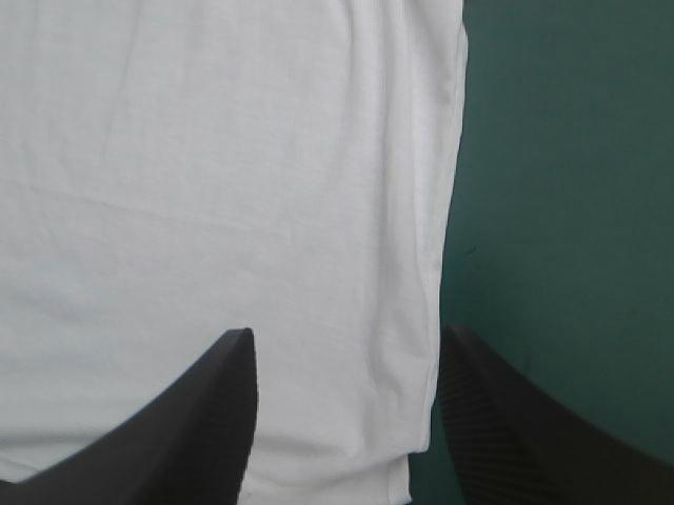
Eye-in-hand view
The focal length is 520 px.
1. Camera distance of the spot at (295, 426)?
about 30.1 cm
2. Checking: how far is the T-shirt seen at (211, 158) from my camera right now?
about 32.4 cm
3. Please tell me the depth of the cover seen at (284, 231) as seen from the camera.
about 31.0 cm
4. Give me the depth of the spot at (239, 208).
about 32.0 cm
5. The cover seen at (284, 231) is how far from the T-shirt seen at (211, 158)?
about 6.7 cm
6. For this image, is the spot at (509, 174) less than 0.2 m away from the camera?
no
